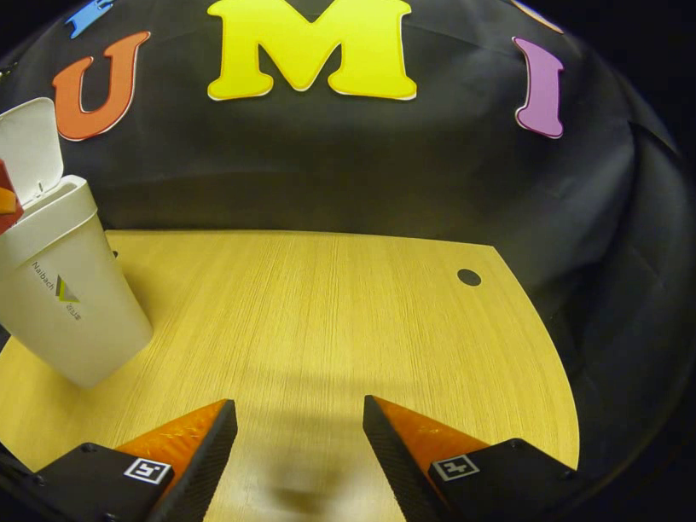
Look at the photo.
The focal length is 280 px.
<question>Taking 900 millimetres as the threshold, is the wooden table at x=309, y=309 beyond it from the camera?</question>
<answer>no</answer>
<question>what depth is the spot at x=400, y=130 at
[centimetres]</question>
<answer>about 42.4 centimetres</answer>
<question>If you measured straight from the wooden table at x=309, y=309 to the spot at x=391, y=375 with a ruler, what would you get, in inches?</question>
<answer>about 6.9 inches</answer>
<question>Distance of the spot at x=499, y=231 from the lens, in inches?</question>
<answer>about 22.8 inches</answer>
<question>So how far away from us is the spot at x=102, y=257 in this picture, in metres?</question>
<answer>about 0.219 metres</answer>
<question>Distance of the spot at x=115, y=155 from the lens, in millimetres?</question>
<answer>about 374 millimetres</answer>
